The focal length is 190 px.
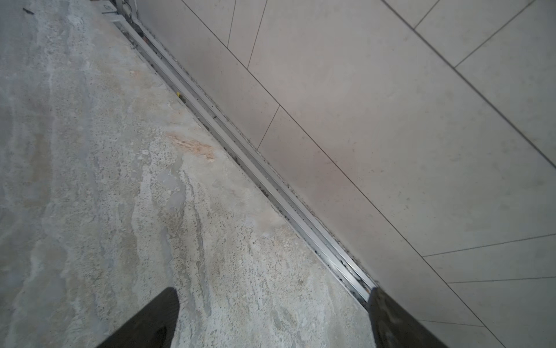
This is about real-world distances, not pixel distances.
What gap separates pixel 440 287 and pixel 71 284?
36.4cm

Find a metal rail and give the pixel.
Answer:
(240, 157)

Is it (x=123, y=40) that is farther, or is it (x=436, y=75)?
(x=123, y=40)

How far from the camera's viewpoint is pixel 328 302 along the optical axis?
0.213 meters

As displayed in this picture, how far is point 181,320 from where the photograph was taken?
16.1 centimetres

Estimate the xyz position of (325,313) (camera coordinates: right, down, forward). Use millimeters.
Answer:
(61, 125, 207)

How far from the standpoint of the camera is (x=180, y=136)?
0.745ft

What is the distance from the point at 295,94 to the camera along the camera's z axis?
8.83 inches

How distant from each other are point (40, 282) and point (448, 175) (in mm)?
330

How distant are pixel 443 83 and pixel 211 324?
0.829ft

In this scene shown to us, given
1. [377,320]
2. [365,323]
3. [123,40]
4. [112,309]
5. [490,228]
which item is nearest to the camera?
[377,320]

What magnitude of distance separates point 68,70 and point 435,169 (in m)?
0.381

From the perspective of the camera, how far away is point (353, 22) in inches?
6.22

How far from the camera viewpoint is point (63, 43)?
8.72 inches

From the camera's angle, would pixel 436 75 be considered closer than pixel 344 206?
Yes

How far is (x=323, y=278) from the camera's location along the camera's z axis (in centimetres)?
22.2

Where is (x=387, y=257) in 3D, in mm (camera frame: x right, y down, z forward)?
(160, 87, 260)

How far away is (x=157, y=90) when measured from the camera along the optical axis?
0.790ft
